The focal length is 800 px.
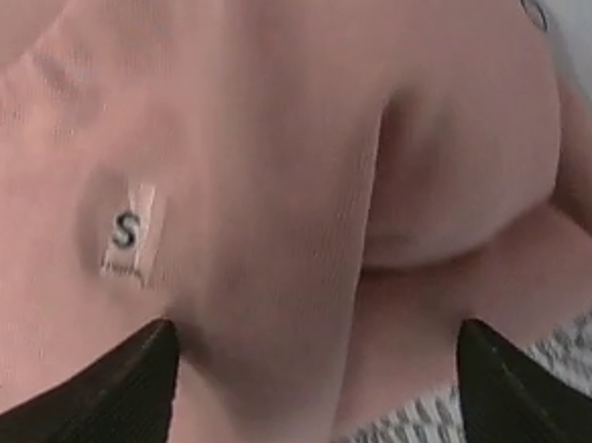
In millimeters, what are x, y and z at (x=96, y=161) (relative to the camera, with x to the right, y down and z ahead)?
(-33, -10, 134)

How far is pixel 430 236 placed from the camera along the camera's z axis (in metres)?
0.13

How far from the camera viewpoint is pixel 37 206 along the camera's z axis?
0.454 ft

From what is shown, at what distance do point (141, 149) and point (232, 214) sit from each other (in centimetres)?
1.9

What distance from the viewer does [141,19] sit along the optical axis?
12.4 cm

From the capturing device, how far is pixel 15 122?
5.28 inches

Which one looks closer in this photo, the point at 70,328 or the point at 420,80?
the point at 420,80

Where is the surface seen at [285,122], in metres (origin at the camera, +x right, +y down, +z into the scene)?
(-0.002, -0.015, 0.124)

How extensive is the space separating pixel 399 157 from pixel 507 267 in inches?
1.32

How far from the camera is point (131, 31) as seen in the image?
126 millimetres

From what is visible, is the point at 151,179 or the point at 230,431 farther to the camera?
the point at 230,431

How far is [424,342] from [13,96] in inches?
3.39

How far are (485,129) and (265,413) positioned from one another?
69 millimetres

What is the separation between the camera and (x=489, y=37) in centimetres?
12.0

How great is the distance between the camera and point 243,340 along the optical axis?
5.55 inches

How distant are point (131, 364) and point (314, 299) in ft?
0.11

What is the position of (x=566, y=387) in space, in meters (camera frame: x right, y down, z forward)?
(0.037, 0.022, 0.106)

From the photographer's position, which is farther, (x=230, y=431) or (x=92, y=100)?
(x=230, y=431)

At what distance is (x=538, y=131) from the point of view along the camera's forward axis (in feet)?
0.41

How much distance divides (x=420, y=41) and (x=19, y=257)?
78 millimetres

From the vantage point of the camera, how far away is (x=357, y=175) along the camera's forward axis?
0.12 meters
